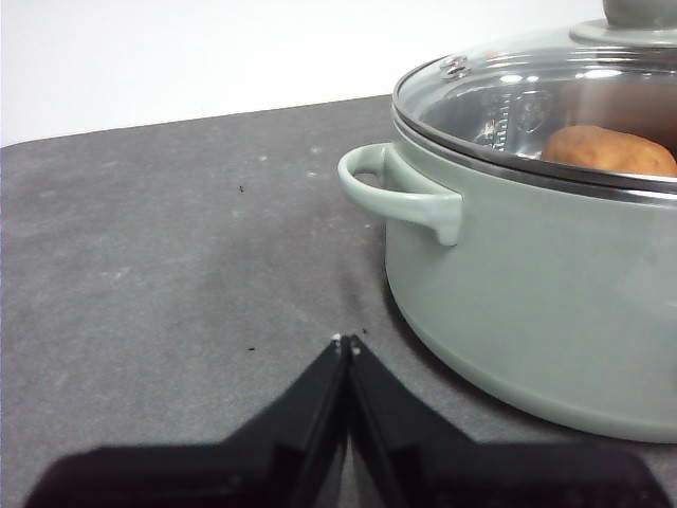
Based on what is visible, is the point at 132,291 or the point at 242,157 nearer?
the point at 132,291

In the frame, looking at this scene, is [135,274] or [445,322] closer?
[445,322]

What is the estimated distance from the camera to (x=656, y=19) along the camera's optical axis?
21.1 centimetres

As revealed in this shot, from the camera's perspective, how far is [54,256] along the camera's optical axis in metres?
0.410

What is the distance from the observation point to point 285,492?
62mm

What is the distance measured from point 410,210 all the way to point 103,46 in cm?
63.3

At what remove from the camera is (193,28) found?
2.171 ft

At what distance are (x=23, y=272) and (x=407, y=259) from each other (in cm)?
32.7

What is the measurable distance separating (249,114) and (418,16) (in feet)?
0.962

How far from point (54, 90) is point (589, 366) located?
73.7cm

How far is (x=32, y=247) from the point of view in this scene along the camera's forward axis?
0.427 meters

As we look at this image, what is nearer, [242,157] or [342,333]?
[342,333]

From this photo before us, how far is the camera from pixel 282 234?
0.417m

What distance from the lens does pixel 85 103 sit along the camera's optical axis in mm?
680

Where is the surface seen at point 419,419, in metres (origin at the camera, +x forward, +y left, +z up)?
(0.086, -0.013, -0.029)

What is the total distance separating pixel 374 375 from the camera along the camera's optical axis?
10.5 centimetres

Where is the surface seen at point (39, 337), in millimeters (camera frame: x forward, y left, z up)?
(323, 205, -55)

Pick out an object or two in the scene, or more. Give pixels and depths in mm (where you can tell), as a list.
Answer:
- orange-brown potato (609, 152): 262 mm
- glass lid (528, 94)
